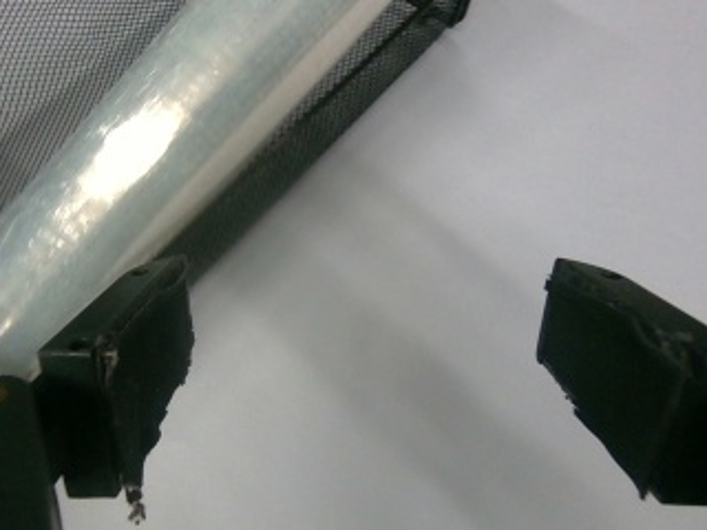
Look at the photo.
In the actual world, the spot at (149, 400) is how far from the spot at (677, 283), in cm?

26.7 centimeters

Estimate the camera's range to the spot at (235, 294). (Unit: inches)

9.6 inches

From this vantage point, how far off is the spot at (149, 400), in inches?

3.0 inches

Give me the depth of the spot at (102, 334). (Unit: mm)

67 millimeters

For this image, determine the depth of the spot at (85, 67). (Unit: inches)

11.2 inches

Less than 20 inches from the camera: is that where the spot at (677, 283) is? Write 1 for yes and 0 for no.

1

